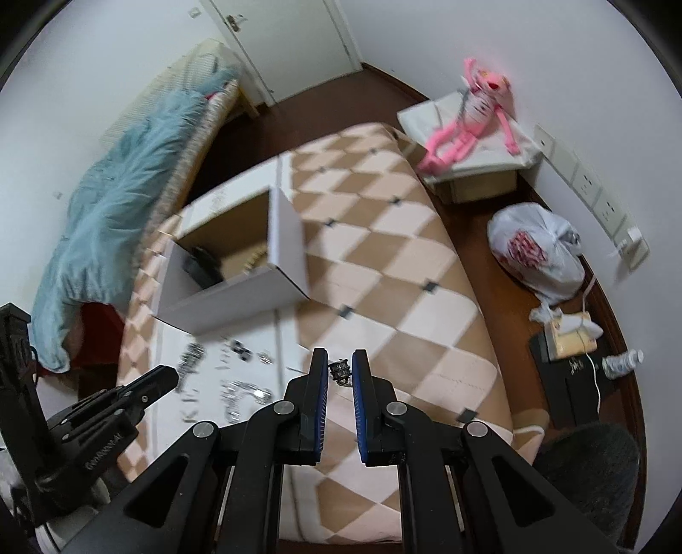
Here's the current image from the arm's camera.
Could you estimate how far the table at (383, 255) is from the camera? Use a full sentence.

By my estimate, the table at (383, 255) is 10.6 in from the camera.

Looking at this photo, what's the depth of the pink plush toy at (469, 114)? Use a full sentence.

The depth of the pink plush toy at (469, 114) is 23.3 in.

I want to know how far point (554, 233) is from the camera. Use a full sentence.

The z-distance from the camera to point (554, 233) is 17.9 in.

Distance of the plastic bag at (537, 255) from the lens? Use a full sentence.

From the viewpoint of this photo, the plastic bag at (537, 255) is 17.9 in away.

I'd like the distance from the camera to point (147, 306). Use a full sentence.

From where the picture was taken, point (147, 306) is about 15.5 in away.

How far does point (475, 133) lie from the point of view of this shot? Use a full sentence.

Seen from the camera, point (475, 133) lies at a depth of 24.9 in.

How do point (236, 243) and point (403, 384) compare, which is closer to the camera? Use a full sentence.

The nearer to the camera, of point (236, 243) and point (403, 384), is point (403, 384).

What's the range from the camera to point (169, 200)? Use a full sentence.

From the lens, point (169, 200) is about 26.4 in away.

